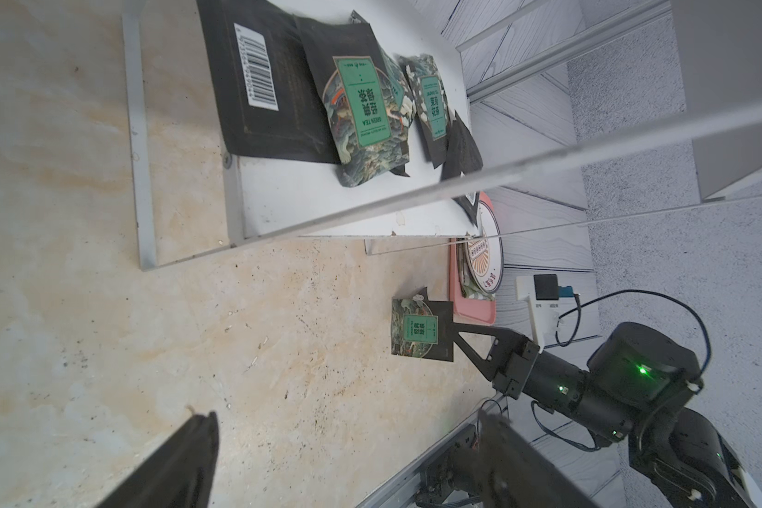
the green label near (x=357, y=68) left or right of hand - right
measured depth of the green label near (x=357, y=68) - 190 mm
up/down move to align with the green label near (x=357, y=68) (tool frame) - 94 mm up
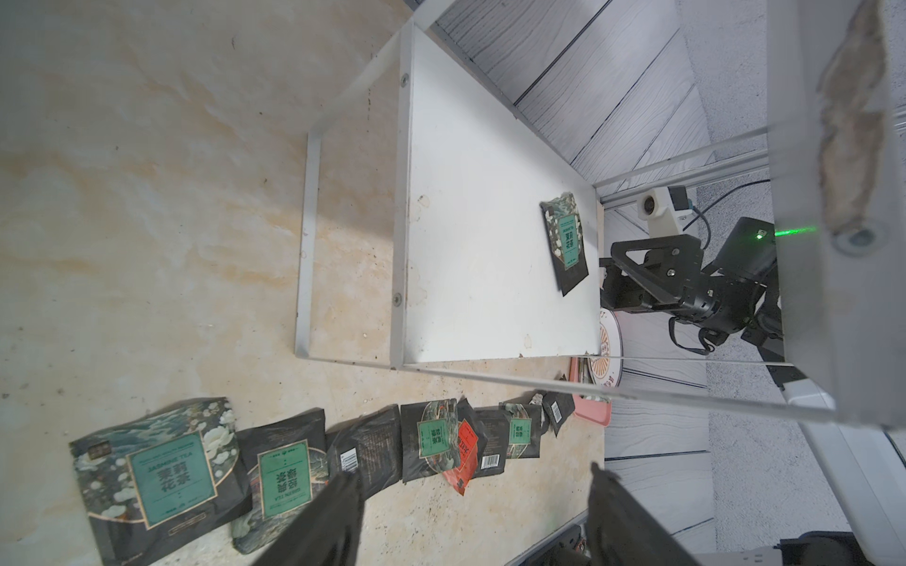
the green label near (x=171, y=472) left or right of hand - left
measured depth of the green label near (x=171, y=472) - 219 mm
